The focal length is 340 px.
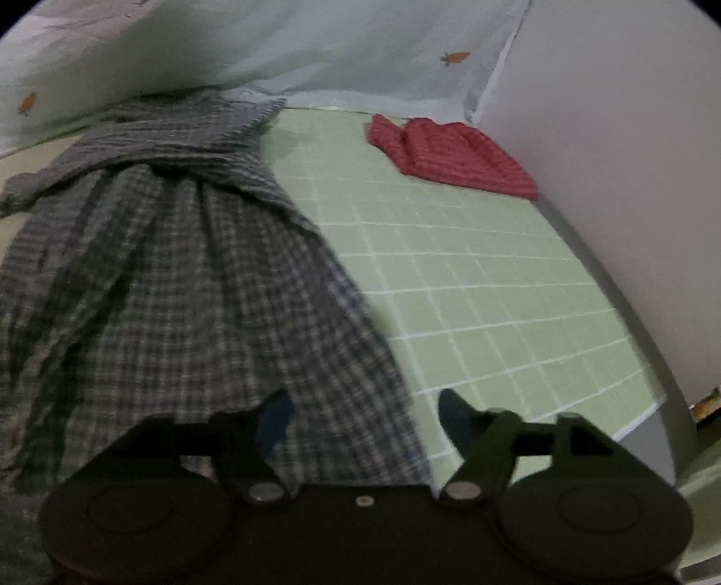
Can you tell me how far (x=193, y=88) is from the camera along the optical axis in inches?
16.91

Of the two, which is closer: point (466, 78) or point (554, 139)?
point (554, 139)

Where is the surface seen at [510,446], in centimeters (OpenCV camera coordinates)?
(3.5, 3.2, 7.2)

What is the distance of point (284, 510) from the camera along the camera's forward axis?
0.164 ft

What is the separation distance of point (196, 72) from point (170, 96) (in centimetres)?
6.8

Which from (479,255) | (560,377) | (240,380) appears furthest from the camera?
(479,255)

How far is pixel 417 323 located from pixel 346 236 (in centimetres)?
11.5

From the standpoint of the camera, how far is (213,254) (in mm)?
244

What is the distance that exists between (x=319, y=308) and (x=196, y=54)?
1.627ft

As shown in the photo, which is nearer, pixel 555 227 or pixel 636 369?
pixel 636 369

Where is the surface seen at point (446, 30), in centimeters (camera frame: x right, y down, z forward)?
(15.4, -54.4, 46.2)

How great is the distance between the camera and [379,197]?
38.3 cm

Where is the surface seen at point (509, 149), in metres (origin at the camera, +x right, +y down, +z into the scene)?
(0.292, -0.337, 0.587)

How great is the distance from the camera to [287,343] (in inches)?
9.01

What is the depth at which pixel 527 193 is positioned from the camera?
0.491m

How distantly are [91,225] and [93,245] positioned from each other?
4.2 cm

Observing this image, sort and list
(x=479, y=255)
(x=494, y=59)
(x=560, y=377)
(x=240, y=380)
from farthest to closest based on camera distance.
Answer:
(x=494, y=59) > (x=479, y=255) > (x=560, y=377) > (x=240, y=380)

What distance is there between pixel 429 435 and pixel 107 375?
219mm

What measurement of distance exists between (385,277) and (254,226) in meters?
0.131

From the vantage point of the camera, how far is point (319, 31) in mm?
414

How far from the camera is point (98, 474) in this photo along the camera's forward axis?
0.157 ft

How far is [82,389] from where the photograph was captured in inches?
6.13
